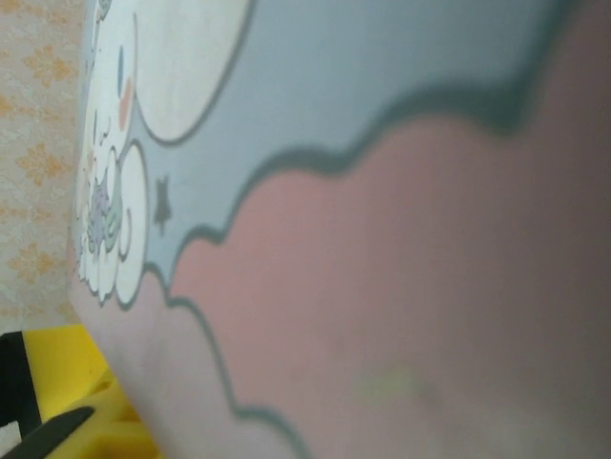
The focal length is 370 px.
In this image, the spot at <63, 55> is behind the spot at <30, 338> by roughly 35.5 cm.
Along the camera's viewing axis, the spot at <54, 224> is 54.3 cm out.
The distance between the lens and the spot at <36, 185> is 52.9 cm.
From the viewpoint of this photo, the spot at <52, 223> is 54.1 cm away.
